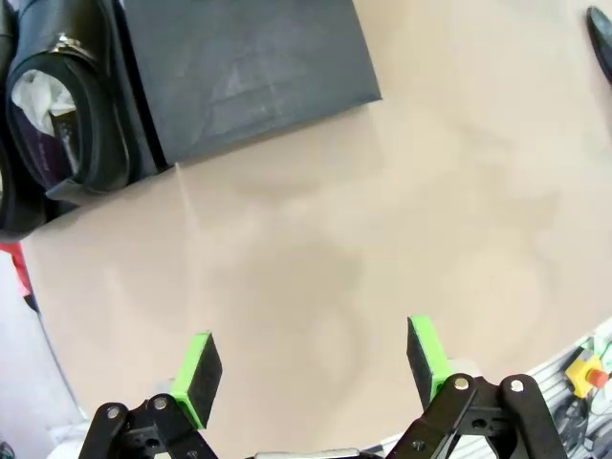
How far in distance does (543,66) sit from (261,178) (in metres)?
0.441

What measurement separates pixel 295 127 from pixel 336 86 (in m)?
0.079

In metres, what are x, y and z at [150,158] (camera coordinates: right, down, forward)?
(-0.147, -0.071, 0.297)

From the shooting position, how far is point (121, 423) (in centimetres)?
8.1

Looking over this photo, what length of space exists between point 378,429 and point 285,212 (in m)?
0.297

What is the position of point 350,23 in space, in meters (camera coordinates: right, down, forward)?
(0.041, -0.202, 0.289)

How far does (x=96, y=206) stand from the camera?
0.357m

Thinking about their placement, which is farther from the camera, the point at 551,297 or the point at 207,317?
the point at 551,297

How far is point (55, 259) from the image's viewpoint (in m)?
0.356

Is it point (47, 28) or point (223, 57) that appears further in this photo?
point (223, 57)

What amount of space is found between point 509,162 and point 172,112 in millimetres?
395

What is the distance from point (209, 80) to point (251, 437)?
0.406 meters

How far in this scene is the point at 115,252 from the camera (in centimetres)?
36.1

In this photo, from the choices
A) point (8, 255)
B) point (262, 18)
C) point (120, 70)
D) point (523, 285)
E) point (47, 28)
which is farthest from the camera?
point (8, 255)

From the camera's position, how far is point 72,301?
14.14 inches

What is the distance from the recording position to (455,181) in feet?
1.258

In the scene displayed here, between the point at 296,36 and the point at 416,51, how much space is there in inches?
6.85

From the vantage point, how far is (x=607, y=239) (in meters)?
0.405

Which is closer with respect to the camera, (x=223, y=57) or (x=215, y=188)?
(x=223, y=57)

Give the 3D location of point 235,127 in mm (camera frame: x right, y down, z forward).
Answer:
(-66, -98, 303)

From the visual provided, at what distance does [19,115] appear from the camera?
206 millimetres

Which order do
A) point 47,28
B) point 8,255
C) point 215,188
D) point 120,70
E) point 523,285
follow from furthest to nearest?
point 8,255 → point 523,285 → point 215,188 → point 120,70 → point 47,28

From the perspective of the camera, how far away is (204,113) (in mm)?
295
